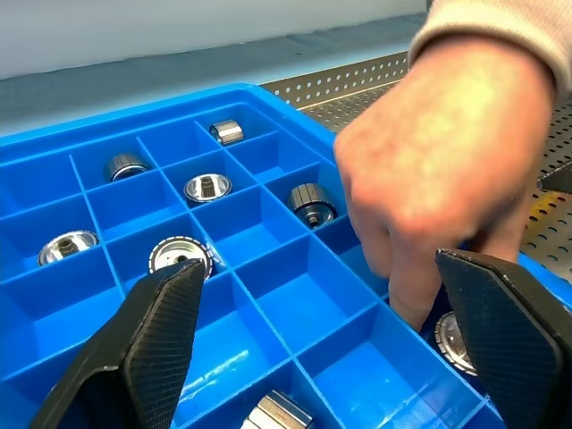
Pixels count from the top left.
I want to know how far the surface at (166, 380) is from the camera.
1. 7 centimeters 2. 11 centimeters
1. 7 centimeters
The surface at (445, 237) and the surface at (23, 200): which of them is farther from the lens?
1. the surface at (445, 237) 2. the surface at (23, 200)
2. the surface at (23, 200)
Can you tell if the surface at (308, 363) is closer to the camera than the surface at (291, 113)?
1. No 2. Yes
2. Yes
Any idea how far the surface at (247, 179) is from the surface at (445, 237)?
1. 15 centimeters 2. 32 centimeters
1. 15 centimeters
